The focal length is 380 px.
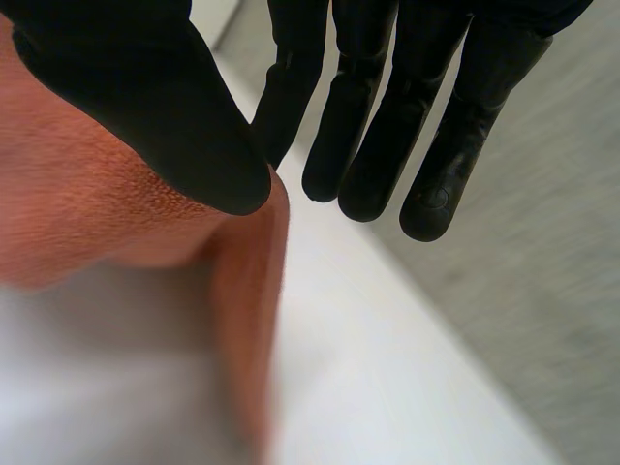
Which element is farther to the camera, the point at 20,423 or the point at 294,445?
the point at 294,445

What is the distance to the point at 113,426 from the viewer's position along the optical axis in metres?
0.224

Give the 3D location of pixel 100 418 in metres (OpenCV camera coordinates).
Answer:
(-0.122, 0.111, 0.223)

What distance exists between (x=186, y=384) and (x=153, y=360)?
28 millimetres

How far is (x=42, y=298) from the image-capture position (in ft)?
0.812

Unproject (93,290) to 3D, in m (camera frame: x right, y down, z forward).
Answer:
(-0.151, 0.043, 0.269)

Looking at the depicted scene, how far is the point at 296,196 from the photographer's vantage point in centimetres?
52.5

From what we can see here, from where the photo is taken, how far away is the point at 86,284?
270 mm

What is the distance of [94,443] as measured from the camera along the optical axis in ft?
0.702

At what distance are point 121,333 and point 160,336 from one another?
2.6 cm

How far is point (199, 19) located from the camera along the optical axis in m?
0.835

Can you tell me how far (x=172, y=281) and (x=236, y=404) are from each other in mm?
106

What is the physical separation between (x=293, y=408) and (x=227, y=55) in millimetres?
765

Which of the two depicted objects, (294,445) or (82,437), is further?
(294,445)

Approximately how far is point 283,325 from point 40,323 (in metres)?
0.196

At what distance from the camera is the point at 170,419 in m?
0.243

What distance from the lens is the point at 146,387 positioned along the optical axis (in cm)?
24.7

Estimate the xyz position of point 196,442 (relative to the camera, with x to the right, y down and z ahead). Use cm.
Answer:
(-7.1, 13.6, 24.3)

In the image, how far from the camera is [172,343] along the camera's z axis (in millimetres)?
274
